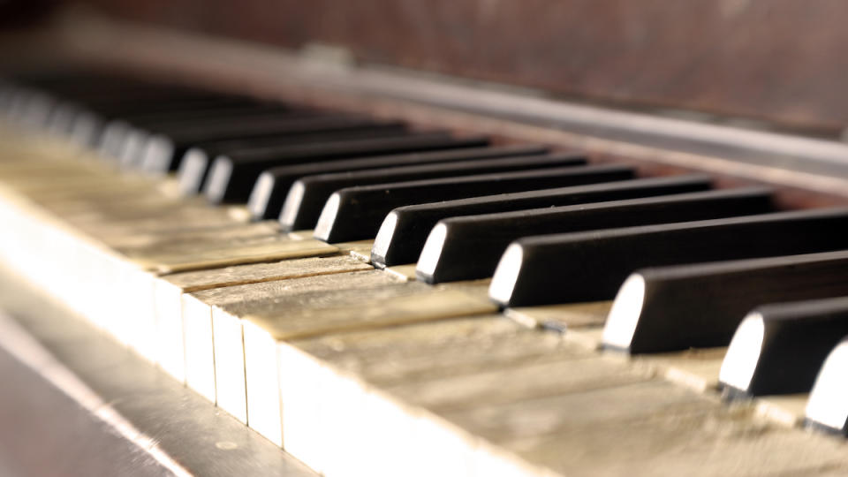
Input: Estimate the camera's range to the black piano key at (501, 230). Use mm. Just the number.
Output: 344
